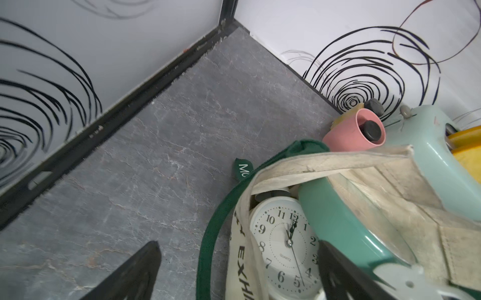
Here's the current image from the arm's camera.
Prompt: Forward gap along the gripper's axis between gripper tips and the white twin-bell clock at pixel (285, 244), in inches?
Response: 2.5 in

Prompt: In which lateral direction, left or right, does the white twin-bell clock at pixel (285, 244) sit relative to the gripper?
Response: right

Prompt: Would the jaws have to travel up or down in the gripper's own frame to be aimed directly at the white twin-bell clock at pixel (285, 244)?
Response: down

